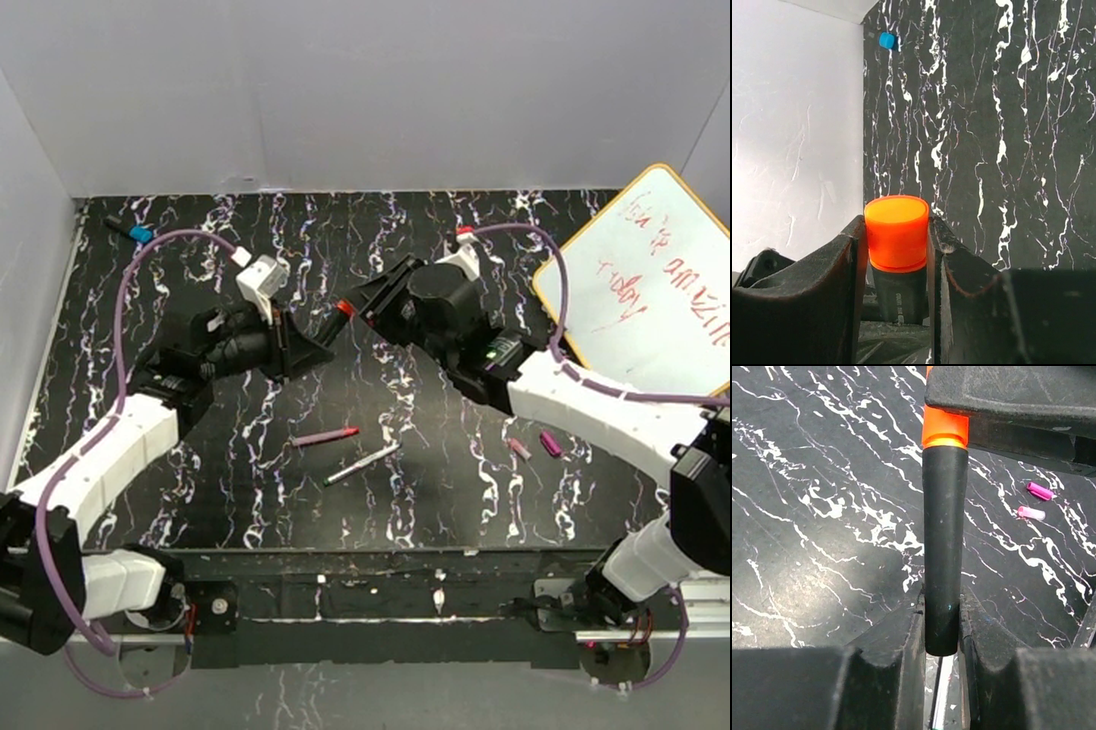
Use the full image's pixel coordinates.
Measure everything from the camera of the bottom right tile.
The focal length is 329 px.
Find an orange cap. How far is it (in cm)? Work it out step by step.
Location: (945, 428)
Edges: (923, 426), (969, 429)
Span in pixels = √((969 − 923)² + (429 − 426)²) = 46 px
True span ≈ 1.6 cm
Depth = focal length × true span ÷ span in pixels = 329 × 1.6 ÷ 46 = 11.4 cm
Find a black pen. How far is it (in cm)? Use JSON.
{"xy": [944, 548], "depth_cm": 11.3}
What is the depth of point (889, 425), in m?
0.400
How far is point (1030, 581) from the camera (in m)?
0.420
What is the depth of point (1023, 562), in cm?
42.7
